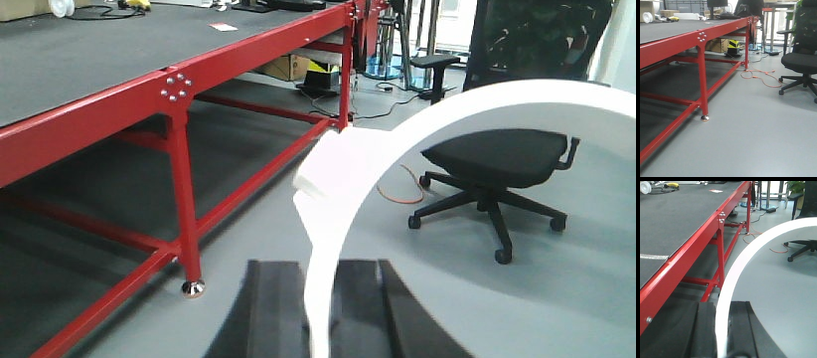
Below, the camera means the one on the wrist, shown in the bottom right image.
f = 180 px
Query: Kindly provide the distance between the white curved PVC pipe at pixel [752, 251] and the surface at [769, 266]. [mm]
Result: Measured point to point, the white curved PVC pipe at pixel [752, 251] and the surface at [769, 266] are 2777 mm apart.
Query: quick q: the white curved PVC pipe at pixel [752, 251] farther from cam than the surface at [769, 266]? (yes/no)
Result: No
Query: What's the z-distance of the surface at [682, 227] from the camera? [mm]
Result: The surface at [682, 227] is at a depth of 874 mm.
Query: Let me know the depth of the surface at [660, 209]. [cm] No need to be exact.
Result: The z-distance from the camera to the surface at [660, 209] is 102 cm.
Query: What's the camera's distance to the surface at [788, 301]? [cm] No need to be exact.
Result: From the lens, the surface at [788, 301] is about 223 cm away.
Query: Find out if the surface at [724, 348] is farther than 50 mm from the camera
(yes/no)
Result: Yes
